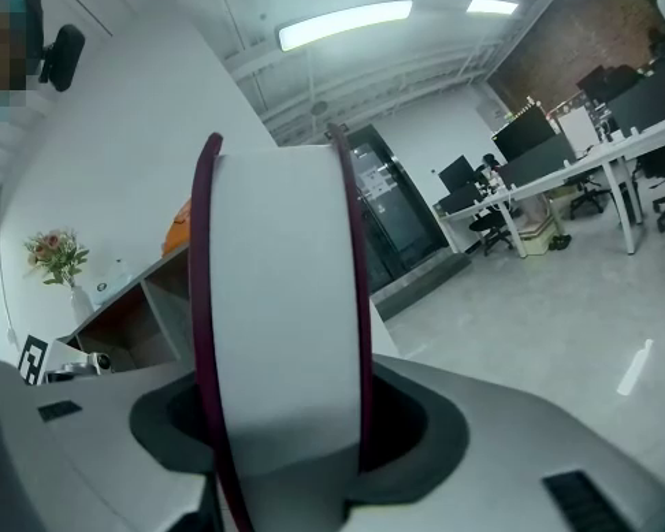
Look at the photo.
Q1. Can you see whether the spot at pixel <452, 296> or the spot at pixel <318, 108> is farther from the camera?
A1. The spot at pixel <452, 296>

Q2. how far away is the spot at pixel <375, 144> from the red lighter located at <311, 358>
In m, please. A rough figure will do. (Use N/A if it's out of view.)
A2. N/A

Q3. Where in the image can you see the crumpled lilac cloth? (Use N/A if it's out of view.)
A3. N/A

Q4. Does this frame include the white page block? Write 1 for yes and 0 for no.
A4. 1

